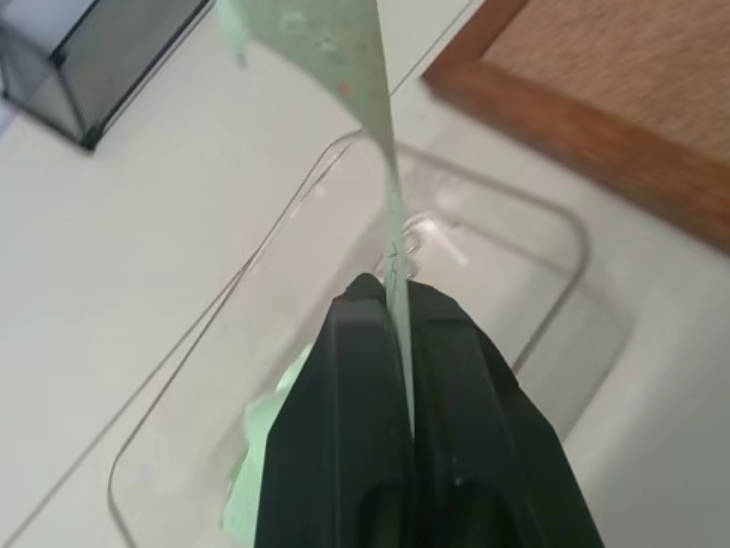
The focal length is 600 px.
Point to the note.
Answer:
(326,15)

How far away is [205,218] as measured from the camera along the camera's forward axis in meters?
0.309

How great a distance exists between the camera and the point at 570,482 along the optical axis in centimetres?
6.3

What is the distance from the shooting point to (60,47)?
0.514 m

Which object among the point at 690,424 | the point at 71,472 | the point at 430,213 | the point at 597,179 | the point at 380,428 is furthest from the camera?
the point at 71,472

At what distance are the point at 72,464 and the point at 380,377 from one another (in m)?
0.281

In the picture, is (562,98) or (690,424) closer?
(690,424)

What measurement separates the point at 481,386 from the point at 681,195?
0.438 ft

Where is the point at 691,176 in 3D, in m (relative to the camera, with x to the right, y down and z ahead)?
(0.094, -0.028, 0.172)

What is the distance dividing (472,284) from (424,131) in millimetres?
77

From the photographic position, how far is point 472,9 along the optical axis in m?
0.263

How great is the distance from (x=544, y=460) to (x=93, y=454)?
27.7 centimetres

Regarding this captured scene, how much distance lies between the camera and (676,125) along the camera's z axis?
0.181 meters

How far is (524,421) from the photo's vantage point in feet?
0.223

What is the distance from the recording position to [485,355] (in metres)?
0.074

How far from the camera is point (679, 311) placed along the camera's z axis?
170 millimetres

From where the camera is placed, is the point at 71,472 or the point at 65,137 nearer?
the point at 71,472

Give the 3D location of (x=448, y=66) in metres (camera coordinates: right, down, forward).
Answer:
(0.034, -0.086, 0.242)
